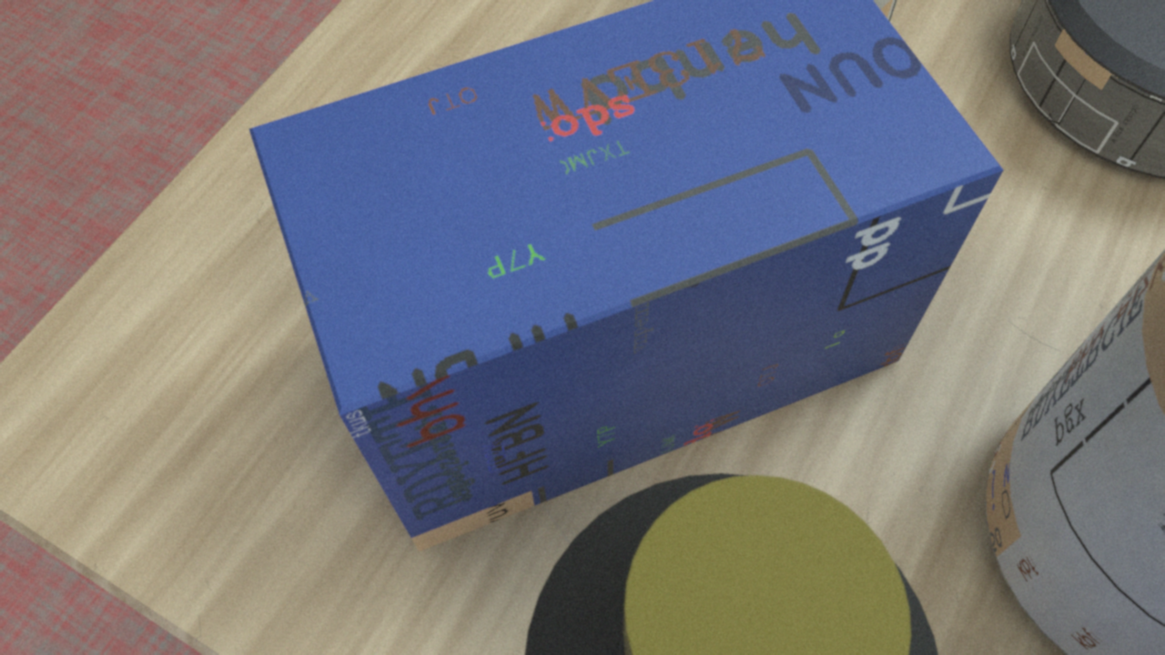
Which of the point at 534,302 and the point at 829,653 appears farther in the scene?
the point at 534,302

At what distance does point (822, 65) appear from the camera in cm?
19.5

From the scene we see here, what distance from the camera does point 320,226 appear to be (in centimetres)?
17.9

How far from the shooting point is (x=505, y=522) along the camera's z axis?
0.765 feet

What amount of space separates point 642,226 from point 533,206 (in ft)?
0.07

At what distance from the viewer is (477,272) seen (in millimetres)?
174

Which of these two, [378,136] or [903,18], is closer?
[378,136]

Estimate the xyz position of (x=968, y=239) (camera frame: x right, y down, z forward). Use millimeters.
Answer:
(102, -23, 267)

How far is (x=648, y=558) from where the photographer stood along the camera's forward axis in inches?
4.33

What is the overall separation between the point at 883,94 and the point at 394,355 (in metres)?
0.10

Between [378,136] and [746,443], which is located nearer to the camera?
[378,136]

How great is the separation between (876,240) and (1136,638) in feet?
0.29

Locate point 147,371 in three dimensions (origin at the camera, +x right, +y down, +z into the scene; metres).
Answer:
(-0.109, 0.011, 0.254)

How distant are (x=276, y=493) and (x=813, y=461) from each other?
0.13 meters

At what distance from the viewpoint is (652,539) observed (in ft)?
0.36

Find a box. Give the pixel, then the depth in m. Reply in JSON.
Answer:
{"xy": [617, 241], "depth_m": 0.176}

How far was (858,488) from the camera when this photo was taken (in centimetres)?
23.5

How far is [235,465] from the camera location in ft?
0.79
